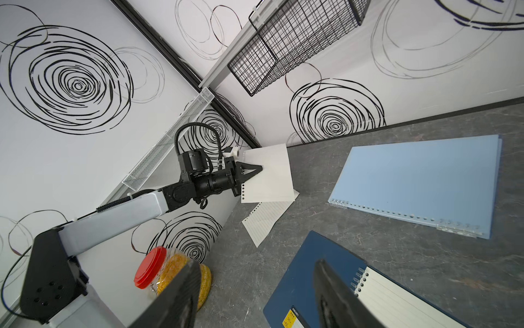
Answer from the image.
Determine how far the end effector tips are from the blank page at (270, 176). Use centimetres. 42 centimetres.
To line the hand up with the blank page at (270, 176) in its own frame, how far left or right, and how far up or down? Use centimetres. Right 3 centimetres / down 17 centimetres.
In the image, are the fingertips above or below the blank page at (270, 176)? Below.
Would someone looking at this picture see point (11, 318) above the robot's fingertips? No.
